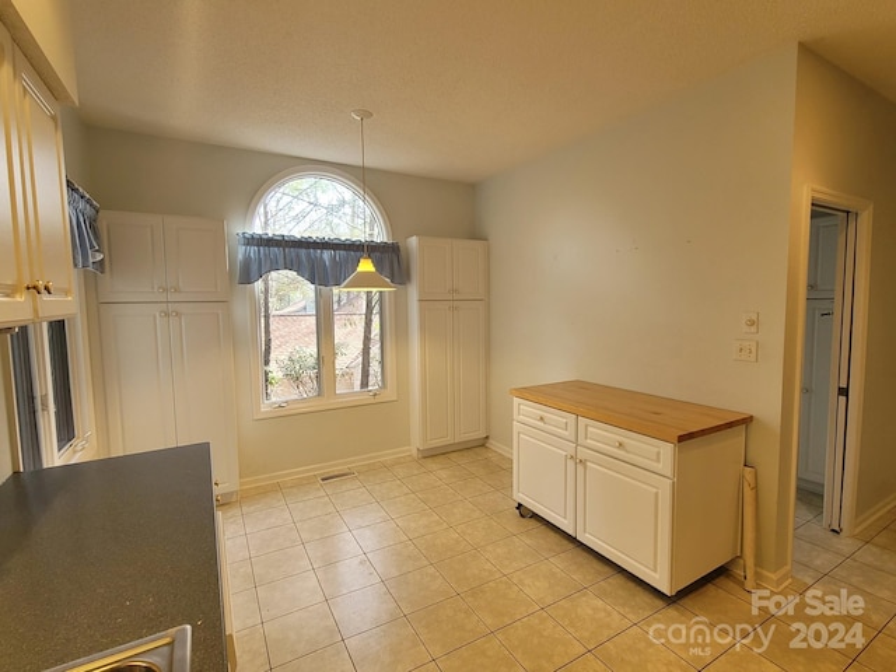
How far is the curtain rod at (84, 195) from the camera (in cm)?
235.0
